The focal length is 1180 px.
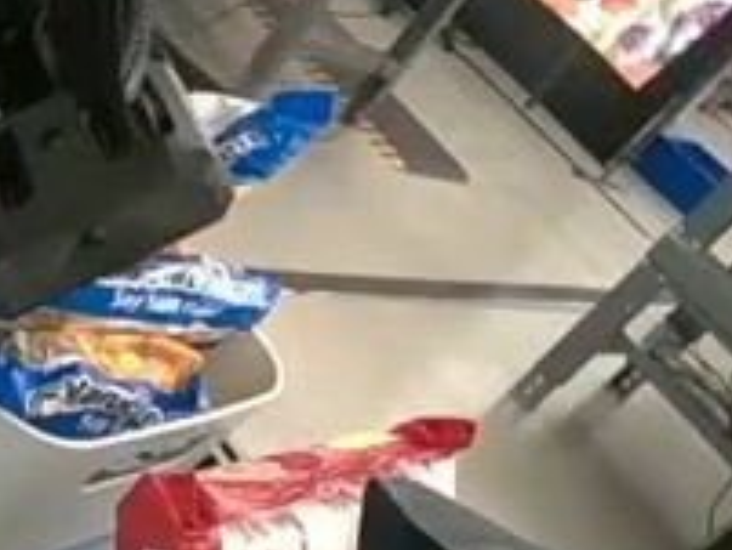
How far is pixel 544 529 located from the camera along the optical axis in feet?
8.610

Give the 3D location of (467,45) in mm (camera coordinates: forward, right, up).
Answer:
(5566, 407, 1008)

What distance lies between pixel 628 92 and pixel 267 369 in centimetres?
508.1

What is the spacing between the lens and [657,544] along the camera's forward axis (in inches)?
115.46

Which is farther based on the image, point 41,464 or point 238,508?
point 41,464

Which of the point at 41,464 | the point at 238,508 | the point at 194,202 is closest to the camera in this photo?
the point at 194,202

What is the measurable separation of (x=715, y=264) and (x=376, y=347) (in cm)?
75.0

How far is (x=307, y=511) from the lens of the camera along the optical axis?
28.7cm

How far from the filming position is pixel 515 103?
5.481 metres

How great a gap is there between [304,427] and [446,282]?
3.757 feet

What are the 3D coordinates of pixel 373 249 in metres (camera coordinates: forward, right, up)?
(3.205, 0.002, 0.065)

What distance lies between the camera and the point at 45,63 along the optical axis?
24.6cm

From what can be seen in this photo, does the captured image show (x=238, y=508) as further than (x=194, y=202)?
Yes

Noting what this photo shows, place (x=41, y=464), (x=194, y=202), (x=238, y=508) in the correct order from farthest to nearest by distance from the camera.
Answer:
(x=41, y=464) > (x=238, y=508) > (x=194, y=202)

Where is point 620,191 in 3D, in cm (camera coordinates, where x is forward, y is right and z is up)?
(537.6, 101.0, 34.1)

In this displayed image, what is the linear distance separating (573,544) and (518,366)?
26.40 inches

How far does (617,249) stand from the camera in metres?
4.680

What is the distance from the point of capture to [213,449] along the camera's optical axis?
405mm

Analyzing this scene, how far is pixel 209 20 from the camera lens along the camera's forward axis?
11.732 feet

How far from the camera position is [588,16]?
536.0 centimetres

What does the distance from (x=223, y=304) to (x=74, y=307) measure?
66mm
